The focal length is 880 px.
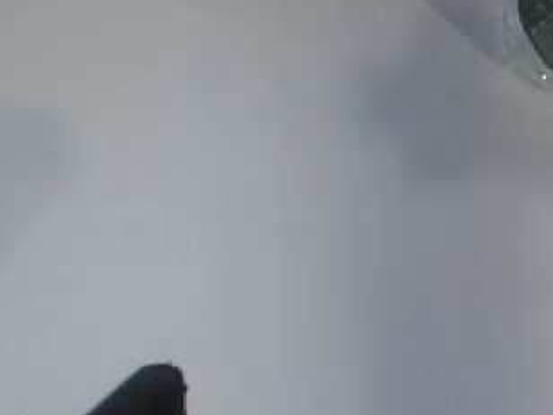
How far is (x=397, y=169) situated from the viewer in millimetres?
330

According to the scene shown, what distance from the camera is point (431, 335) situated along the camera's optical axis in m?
0.32

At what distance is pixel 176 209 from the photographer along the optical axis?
0.33m

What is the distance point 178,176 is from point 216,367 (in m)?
0.07

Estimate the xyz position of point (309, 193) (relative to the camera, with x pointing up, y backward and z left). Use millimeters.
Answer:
(5, -328, -12)

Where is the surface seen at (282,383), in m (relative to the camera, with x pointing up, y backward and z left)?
(-0.063, -0.320, -0.002)

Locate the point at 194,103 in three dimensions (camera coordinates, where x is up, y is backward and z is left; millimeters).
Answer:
(38, -329, 29)

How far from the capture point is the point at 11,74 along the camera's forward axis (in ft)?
1.07

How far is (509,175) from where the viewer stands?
33.2 cm

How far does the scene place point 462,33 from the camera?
1.105 feet

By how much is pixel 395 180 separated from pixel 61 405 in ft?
0.46

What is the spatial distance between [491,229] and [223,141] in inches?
4.16

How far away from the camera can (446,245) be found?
1.075 feet

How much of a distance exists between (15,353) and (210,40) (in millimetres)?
129

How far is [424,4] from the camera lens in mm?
337

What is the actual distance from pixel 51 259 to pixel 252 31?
109mm

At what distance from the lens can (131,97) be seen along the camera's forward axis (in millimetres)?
328

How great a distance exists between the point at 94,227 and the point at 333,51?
0.354 feet
